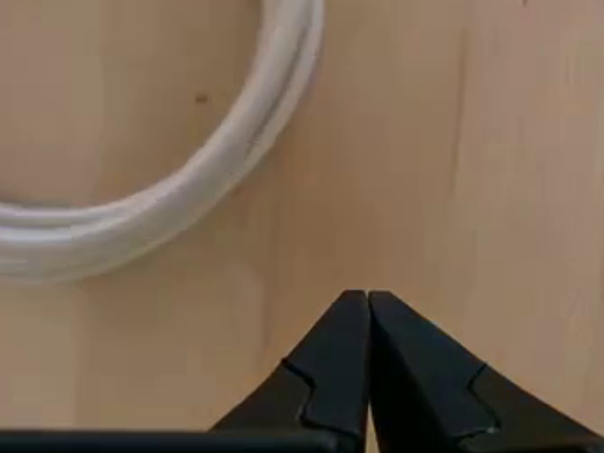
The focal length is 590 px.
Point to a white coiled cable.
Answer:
(22, 100)

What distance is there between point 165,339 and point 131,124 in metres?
0.058

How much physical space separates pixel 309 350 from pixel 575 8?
133mm

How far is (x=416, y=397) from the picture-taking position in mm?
70

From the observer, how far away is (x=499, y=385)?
0.070m

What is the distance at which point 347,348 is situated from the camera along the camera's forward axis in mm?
80

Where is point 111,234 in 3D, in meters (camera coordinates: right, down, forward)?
(-0.046, 0.002, 0.143)

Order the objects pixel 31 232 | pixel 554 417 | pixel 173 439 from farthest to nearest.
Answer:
pixel 31 232
pixel 554 417
pixel 173 439

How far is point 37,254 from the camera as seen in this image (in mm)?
143

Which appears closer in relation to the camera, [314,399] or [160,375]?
[314,399]

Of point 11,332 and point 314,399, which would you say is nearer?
point 314,399

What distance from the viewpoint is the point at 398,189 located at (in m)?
0.160

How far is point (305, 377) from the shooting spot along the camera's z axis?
0.071 m

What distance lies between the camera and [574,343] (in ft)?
0.554

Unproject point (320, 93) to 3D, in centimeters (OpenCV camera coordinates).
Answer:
(0.5, -3.6, 15.6)

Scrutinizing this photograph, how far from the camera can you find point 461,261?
0.536ft

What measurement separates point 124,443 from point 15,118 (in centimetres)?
13.7

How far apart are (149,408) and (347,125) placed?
9.4 cm
